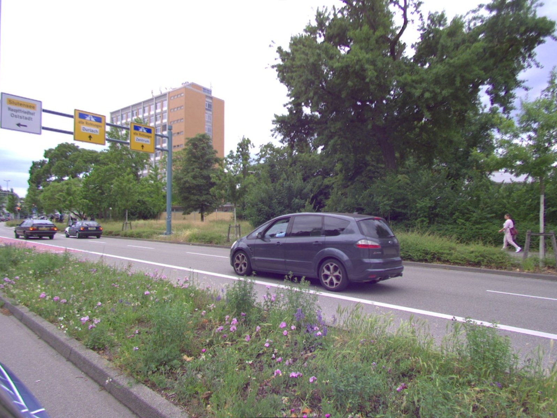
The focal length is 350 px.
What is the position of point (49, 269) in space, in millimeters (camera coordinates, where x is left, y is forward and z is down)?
(4927, 7596, 1264)

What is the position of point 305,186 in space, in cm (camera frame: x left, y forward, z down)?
(-278, 3486, -223)

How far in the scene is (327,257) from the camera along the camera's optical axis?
715cm

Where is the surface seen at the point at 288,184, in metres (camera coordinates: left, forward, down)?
(-1.02, 33.47, -2.33)

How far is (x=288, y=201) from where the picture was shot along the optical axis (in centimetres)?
3203

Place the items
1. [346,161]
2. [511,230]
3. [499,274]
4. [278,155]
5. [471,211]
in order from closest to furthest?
[499,274]
[511,230]
[471,211]
[346,161]
[278,155]

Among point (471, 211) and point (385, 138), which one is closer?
point (471, 211)

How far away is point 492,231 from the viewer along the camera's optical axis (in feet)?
51.6

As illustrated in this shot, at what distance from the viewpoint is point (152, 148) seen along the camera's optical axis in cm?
2344

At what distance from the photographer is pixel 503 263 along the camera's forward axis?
33.7 ft

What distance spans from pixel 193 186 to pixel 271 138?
54.9ft

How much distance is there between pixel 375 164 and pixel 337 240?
2643 cm

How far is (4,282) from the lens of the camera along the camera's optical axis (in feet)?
21.6

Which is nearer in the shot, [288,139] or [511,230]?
[511,230]

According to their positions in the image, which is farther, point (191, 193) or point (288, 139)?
point (191, 193)

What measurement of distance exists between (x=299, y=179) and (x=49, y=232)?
20.4m

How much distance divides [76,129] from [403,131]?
19183 millimetres

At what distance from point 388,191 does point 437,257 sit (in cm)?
1354

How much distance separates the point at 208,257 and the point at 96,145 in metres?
11.7

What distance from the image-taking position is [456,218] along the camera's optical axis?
17228 millimetres

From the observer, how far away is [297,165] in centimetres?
3752

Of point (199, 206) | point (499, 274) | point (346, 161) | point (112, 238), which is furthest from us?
point (199, 206)

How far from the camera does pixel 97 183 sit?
48.8m
